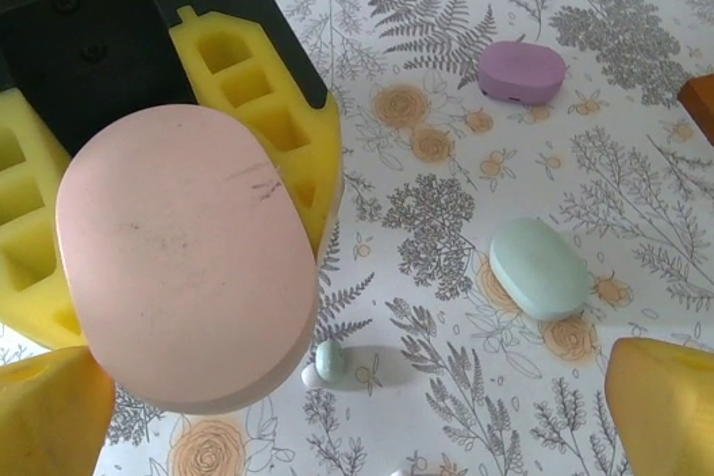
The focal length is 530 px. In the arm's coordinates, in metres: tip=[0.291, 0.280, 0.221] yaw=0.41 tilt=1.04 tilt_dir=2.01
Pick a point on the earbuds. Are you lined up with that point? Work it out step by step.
Earbuds: pixel (327, 361)
Spot straight below the gripper: (381, 471)
Error right in the image ≈ -0.026 m
Error up in the image ≈ 0.051 m
Image right, in the arm's axes = (cos(yaw), sin(yaw)) = (cos(0.41), sin(0.41)) = (0.917, 0.399)
Image up, in the arm's axes = (-sin(yaw), cos(yaw)) = (-0.399, 0.917)
Move = error right · image right + error up · image up = -0.026 · (0.917, 0.399) + 0.051 · (-0.399, 0.917) = (-0.044, 0.036) m
New position = tip + move = (0.291, 0.280) + (-0.044, 0.036) = (0.247, 0.316) m
Distance to move = √((-0.044)² + 0.036²) = 0.057 m
Lined up (within 0.02 m)? 0.057 ≥ 0.02, so no
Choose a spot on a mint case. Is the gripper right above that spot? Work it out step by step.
Mint case: pixel (537, 265)
Spot straight below the gripper: (381, 471)
Error right in the image ≈ 0.090 m
Error up in the image ≈ 0.094 m
Image right, in the arm's axes = (cos(yaw), sin(yaw)) = (cos(0.41), sin(0.41)) = (0.917, 0.399)
Image up, in the arm's axes = (-sin(yaw), cos(yaw)) = (-0.399, 0.917)
Move = error right · image right + error up · image up = 0.090 · (0.917, 0.399) + 0.094 · (-0.399, 0.917) = (0.045, 0.122) m
New position = tip + move = (0.291, 0.280) + (0.045, 0.122) = (0.336, 0.402) m
Distance to move = √(0.045² + 0.122²) = 0.130 m
Lined up (within 0.02 m)? 0.130 ≥ 0.02, so no
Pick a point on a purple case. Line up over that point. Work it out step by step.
Purple case: pixel (522, 70)
Spot straight below the gripper: (381, 471)
Error right in the image ≈ 0.110 m
Error up in the image ≈ 0.237 m
Image right, in the arm's axes = (cos(yaw), sin(yaw)) = (cos(0.41), sin(0.41)) = (0.917, 0.399)
Image up, in the arm's axes = (-sin(yaw), cos(yaw)) = (-0.399, 0.917)
Move = error right · image right + error up · image up = 0.110 · (0.917, 0.399) + 0.237 · (-0.399, 0.917) = (0.006, 0.261) m
New position = tip + move = (0.291, 0.280) + (0.006, 0.261) = (0.297, 0.541) m
Distance to move = √(0.006² + 0.261²) = 0.261 m
Lined up before moving (within 0.02 m)? 0.261 ≥ 0.02, so no
